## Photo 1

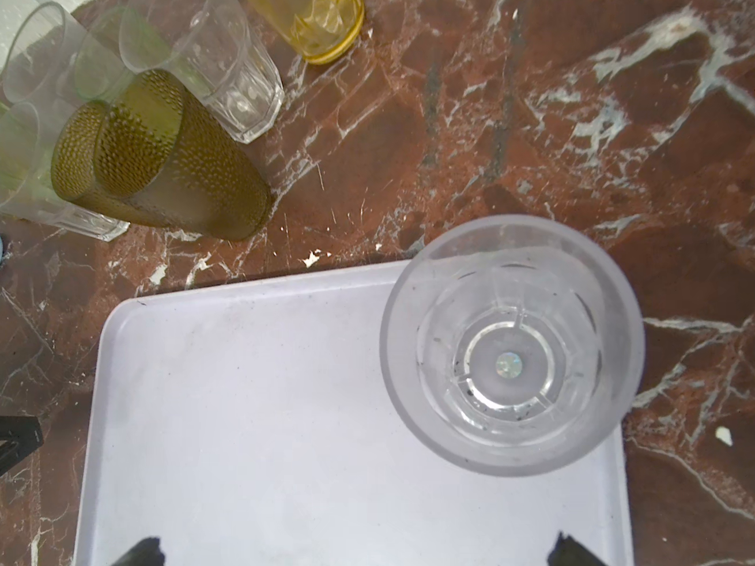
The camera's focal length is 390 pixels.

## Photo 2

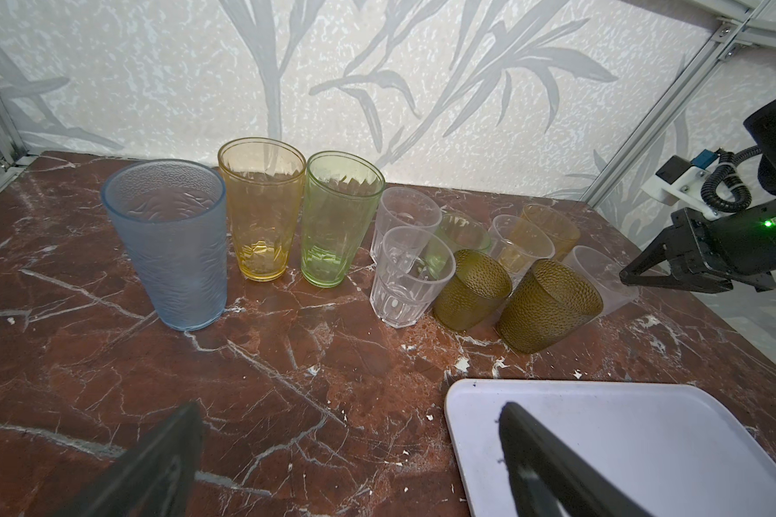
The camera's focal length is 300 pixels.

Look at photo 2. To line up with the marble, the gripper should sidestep left.
